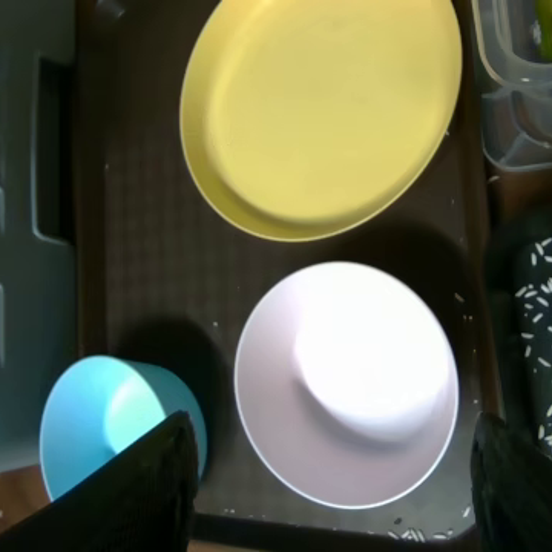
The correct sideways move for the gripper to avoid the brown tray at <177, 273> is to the right.
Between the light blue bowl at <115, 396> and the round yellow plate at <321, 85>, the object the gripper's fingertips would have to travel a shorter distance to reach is the round yellow plate.
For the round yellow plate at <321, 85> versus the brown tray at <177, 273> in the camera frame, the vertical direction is up.
